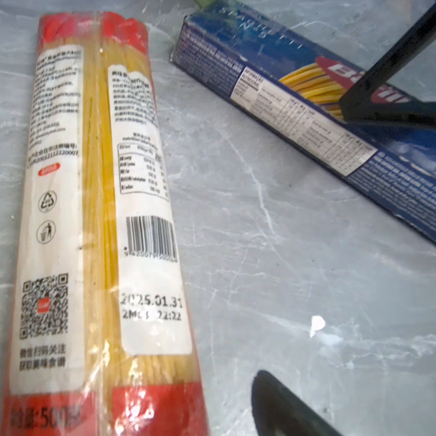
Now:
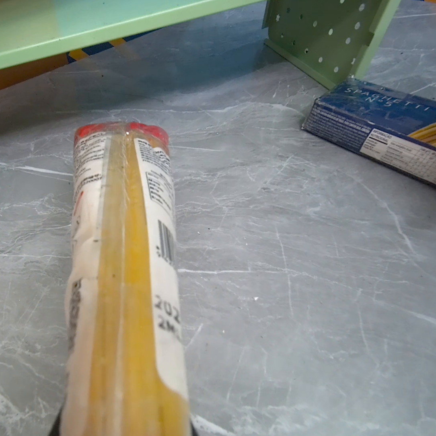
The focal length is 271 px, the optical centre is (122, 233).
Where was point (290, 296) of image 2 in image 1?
hidden
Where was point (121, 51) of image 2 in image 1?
out of view
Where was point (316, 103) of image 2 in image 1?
[186, 23]
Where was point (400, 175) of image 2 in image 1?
[267, 132]
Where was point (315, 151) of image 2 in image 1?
[183, 93]
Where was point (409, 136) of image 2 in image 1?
[280, 81]
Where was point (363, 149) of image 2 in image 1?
[234, 95]
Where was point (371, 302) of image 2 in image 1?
[225, 307]
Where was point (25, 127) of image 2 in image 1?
out of view
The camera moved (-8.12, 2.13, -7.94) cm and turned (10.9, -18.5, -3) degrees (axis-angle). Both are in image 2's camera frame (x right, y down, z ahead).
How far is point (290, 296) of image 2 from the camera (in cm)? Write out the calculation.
In image 1: hidden, so can't triangulate
Depth ≈ 20.3 cm
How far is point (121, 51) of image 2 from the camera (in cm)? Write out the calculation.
In image 1: out of view, so can't triangulate
Depth ≈ 50.3 cm
